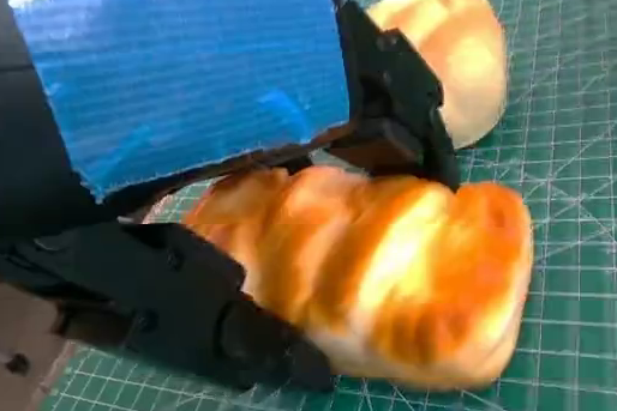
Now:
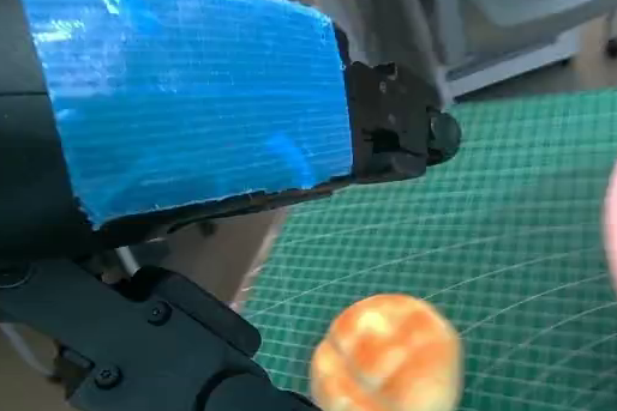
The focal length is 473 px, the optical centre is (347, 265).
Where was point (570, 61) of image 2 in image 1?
hidden
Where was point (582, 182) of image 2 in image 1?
out of view
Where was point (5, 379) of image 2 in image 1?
out of view
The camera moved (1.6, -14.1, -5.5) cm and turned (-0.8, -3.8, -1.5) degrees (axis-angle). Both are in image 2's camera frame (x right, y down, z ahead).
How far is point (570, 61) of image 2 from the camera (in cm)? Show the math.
Match in image 1: hidden, so can't triangulate
Depth by eye ≈ 137.0 cm
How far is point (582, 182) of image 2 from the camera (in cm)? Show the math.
Match in image 1: out of view, so can't triangulate
Depth by eye ≈ 29.0 cm
